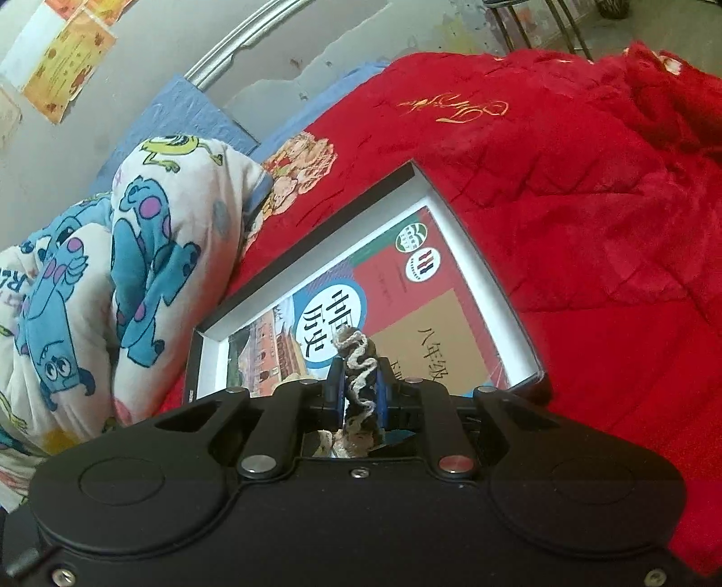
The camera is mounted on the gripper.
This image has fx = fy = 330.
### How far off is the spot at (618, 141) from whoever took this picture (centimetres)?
17.8 cm

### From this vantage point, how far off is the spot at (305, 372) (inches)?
10.7 in

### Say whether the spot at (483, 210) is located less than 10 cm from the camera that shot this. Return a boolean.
false

